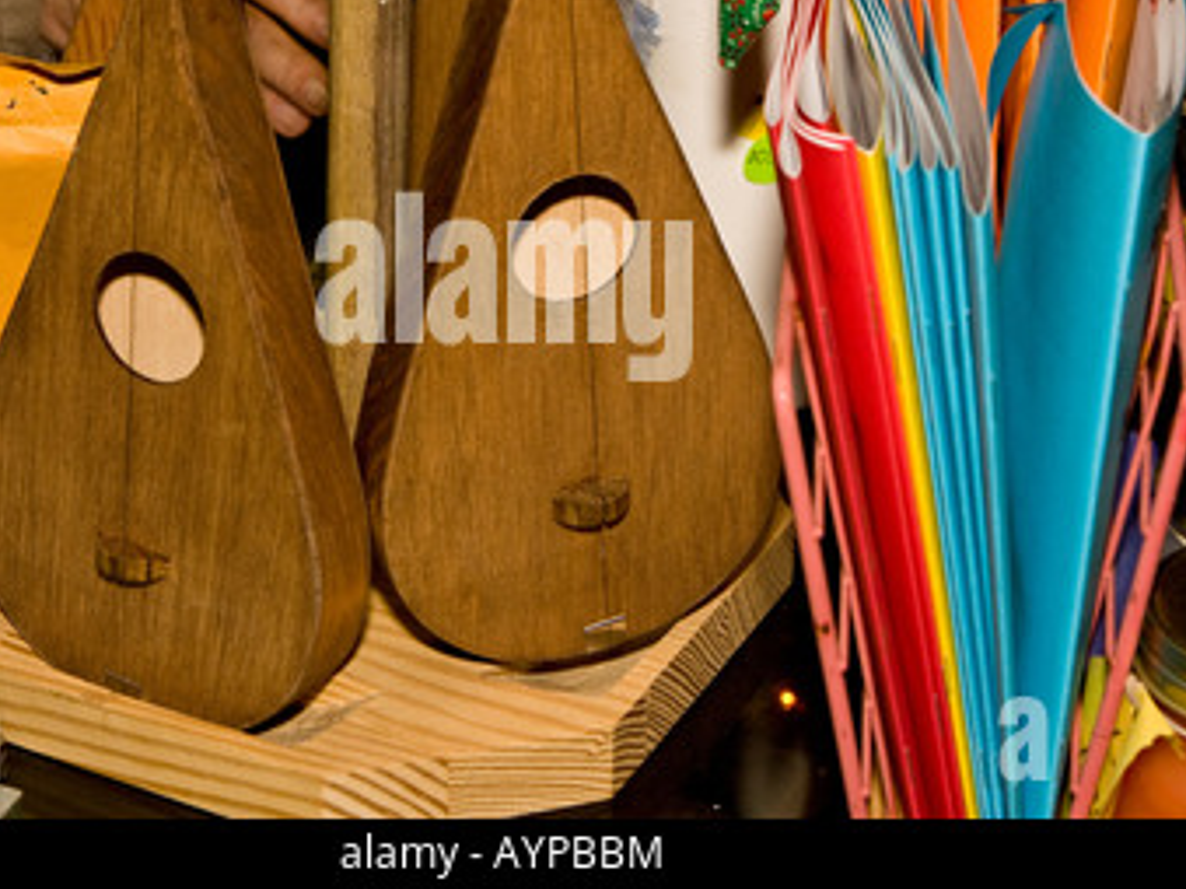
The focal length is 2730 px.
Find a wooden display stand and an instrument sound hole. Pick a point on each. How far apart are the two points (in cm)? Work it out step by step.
Wooden display stand: pixel (369, 712), depth ≈ 108.2 cm
Instrument sound hole: pixel (152, 320), depth ≈ 104.8 cm
Difference across the image ≈ 17.5 cm
Depth difference = 108.2 - 104.8 = 3.4 cm
Distance = √(difference across the image² + depth difference²) = √(17.5² + 3.4²) = 17.8 cm
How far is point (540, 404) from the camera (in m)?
1.055
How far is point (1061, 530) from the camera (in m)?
0.990
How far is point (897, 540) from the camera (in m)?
0.997
